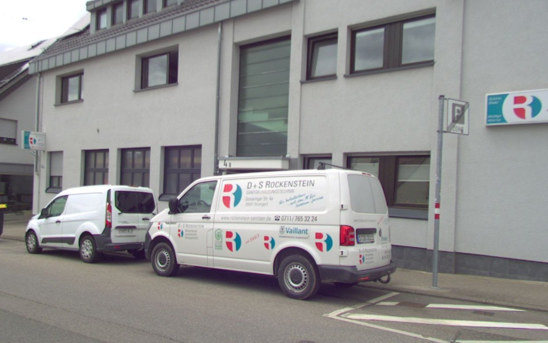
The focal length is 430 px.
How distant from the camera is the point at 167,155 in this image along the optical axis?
14.3 meters

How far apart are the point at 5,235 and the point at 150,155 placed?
8532mm

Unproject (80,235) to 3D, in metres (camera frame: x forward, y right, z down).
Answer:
(9.65, -4.59, 1.48)

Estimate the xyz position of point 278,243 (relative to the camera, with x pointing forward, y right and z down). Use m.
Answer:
(6.64, 0.06, 1.07)

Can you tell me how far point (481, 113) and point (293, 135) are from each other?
4.21 meters

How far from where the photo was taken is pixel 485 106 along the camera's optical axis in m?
9.14

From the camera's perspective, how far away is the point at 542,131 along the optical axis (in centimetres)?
869

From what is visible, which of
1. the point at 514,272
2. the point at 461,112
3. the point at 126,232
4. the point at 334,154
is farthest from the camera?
the point at 334,154

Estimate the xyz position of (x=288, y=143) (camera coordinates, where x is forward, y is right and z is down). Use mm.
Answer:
(11460, 353, -711)

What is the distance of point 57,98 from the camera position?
18.1 meters

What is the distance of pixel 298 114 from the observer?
37.3ft

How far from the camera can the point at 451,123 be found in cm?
786

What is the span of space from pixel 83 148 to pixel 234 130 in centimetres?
756

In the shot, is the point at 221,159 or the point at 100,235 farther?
the point at 221,159

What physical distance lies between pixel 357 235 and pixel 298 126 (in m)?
5.49

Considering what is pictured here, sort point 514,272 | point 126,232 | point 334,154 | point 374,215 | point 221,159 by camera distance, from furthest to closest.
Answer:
point 221,159, point 334,154, point 126,232, point 514,272, point 374,215

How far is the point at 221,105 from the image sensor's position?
12.7 m

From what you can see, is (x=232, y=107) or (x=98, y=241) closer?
(x=98, y=241)

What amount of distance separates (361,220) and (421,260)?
155 inches

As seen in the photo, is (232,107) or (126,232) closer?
(126,232)

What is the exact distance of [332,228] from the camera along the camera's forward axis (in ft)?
20.5

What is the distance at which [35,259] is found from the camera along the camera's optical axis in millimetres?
10183

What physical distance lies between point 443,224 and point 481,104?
2408 mm
